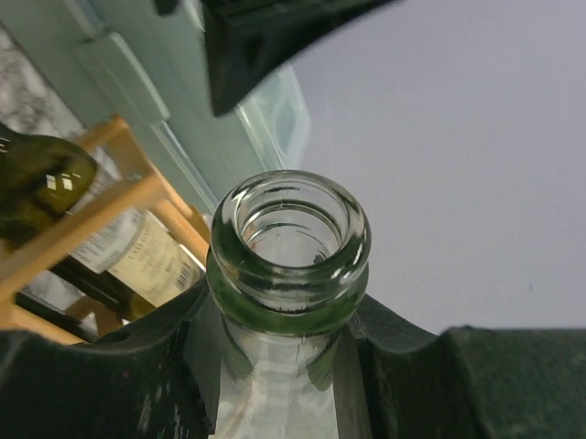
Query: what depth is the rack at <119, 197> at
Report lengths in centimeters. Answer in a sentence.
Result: The rack at <119, 197> sits 19.6 cm from the camera.
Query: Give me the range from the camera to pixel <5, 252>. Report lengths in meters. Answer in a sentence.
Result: From the lens, pixel <5, 252> is about 0.215 m away.
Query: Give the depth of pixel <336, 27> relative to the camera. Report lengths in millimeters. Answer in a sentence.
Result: Measured from the camera, pixel <336, 27> is 174 mm away.
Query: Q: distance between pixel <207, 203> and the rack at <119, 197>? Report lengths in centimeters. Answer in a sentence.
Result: Taking depth into account, pixel <207, 203> and the rack at <119, 197> are 27.0 cm apart.
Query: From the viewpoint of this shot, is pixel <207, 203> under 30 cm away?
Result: no
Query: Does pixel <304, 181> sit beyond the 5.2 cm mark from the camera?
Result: yes
